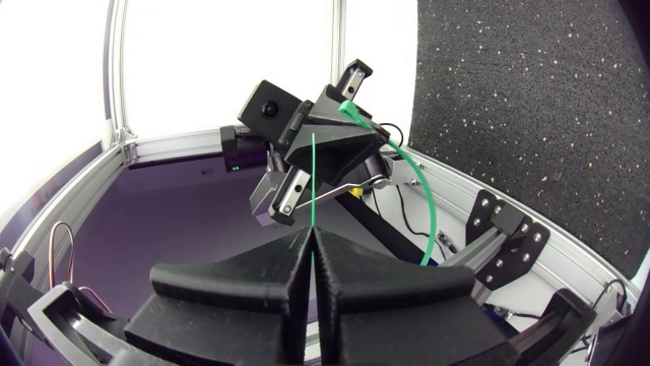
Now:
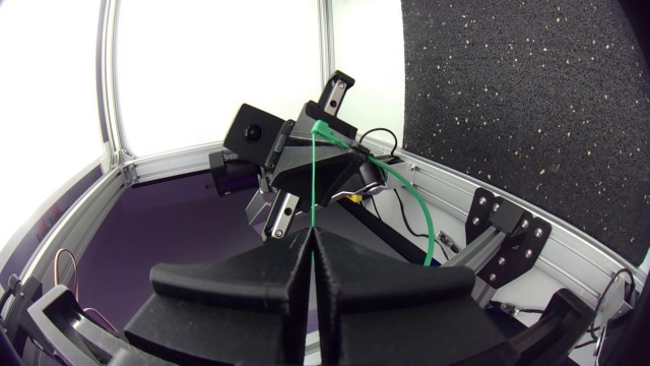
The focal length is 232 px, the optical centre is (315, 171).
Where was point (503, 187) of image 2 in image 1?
[505, 191]
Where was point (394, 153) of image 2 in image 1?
[399, 149]
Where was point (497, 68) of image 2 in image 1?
[507, 75]
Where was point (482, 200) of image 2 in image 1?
[485, 202]
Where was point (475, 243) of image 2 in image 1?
[475, 244]
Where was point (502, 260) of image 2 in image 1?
[500, 262]
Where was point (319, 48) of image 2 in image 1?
[331, 41]
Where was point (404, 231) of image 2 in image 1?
[403, 229]
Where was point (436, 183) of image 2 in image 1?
[439, 182]
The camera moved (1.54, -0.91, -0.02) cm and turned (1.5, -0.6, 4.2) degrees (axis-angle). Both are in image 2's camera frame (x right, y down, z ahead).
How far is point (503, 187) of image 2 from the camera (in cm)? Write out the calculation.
Match in image 1: (505, 191)
Lens distortion: too large to triangulate
Depth by eye: about 29.1 cm
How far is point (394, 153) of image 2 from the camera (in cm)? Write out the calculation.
Match in image 1: (399, 149)
Lens distortion: small
Corrected for the turn = (399, 149) rotated by (-1.5, 0.6, -4.2) degrees = (400, 149)
Shift in x = 400 - 394 = 6 px, too small to triangulate
Depth by eye: about 51.1 cm
